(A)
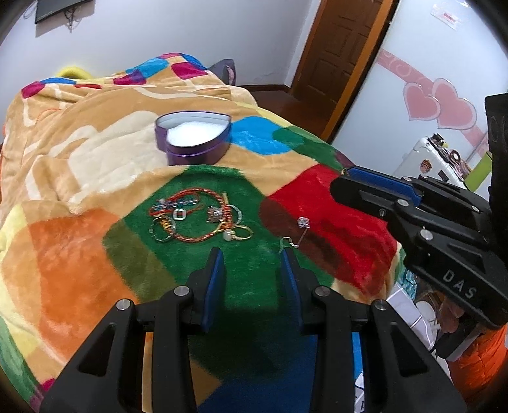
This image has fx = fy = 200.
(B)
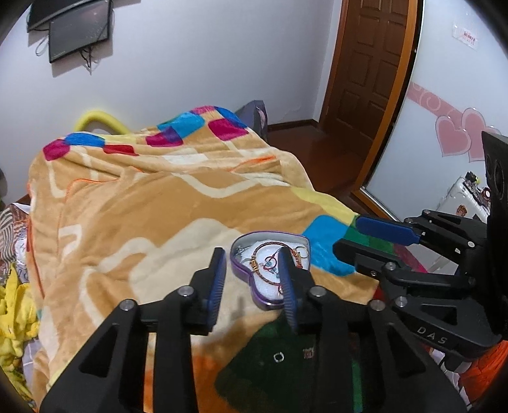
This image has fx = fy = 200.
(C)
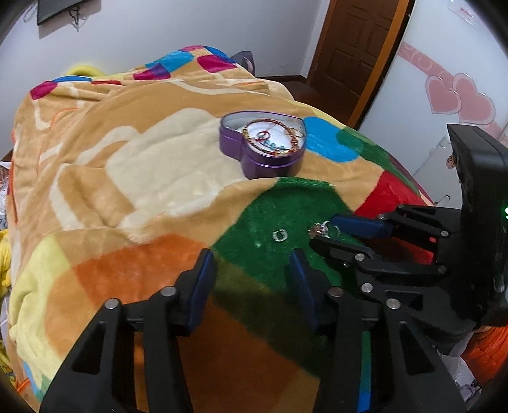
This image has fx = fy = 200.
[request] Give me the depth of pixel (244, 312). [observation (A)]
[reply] About 4.8 inches.
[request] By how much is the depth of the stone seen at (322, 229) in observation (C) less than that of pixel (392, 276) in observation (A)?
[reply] 1.6 inches.
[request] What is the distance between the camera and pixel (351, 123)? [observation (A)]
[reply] About 40.5 inches.
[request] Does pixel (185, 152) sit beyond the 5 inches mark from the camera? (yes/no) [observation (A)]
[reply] Yes.
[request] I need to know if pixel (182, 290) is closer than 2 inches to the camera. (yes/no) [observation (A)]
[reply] No.
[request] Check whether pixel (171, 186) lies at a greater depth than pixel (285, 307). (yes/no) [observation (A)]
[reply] Yes.
